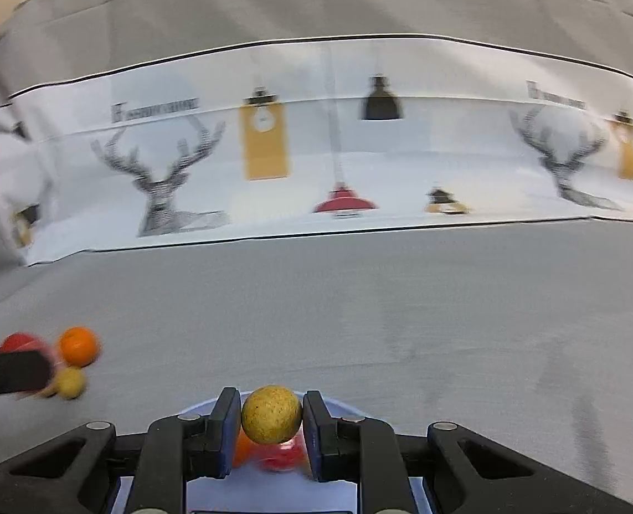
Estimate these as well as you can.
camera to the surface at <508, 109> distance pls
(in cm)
The surface at <508, 109> sits about 54.6 cm away.
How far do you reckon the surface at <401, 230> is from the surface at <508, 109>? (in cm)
It comes to 27.2 cm.
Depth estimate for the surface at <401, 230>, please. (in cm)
I'd estimate 49.5 cm.
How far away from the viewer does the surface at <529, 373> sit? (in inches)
11.9 in.
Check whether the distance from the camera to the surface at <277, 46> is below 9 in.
no
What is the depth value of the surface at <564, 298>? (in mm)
The surface at <564, 298> sits about 377 mm away.
